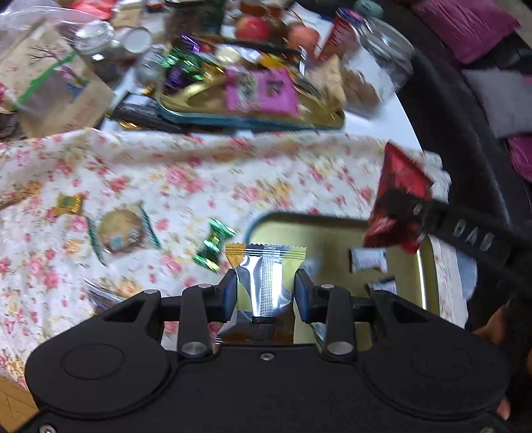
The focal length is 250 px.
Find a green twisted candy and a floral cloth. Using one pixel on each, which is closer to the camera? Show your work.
Green twisted candy: at (214, 245), depth ≈ 28.8 cm
Floral cloth: at (199, 167), depth ≈ 32.2 cm
Depths: 28.8 < 32.2
Answer: green twisted candy
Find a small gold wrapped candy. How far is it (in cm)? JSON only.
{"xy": [68, 203], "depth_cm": 24.6}
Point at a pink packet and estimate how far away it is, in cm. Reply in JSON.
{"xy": [263, 92], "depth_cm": 32.0}
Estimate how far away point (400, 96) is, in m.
0.859
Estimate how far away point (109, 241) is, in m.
0.240
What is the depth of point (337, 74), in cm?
37.7
